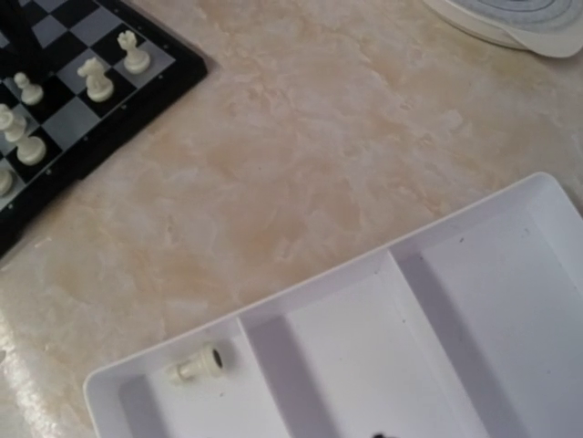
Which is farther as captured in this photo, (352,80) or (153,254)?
(352,80)

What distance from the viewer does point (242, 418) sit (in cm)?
22.5

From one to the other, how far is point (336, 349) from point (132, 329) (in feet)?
0.368

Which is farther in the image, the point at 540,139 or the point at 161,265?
the point at 540,139

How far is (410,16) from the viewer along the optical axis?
0.331 m

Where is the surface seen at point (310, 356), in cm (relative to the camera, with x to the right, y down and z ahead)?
(1.2, 7.1, 23.7)

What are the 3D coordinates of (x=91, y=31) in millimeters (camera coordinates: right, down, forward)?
(-146, -140, 318)

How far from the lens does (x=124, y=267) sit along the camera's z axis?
0.261 m

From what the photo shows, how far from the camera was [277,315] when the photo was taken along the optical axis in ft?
0.802

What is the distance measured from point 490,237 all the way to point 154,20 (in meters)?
0.290

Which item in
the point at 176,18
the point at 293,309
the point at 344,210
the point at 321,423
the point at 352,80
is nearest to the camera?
the point at 321,423

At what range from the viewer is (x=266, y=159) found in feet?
0.938

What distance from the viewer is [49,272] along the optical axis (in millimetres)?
262

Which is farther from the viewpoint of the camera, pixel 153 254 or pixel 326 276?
pixel 153 254

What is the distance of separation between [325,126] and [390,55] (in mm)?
78

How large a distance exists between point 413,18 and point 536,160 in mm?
142

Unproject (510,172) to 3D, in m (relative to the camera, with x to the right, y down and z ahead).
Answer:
(0.141, -0.030, 0.276)

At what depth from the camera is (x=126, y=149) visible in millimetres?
293

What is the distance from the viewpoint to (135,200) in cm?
27.8

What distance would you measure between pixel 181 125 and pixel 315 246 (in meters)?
0.121

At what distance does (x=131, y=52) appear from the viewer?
0.288m

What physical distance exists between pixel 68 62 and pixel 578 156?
360 mm

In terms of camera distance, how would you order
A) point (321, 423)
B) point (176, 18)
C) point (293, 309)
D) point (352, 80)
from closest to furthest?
point (321, 423) → point (293, 309) → point (352, 80) → point (176, 18)
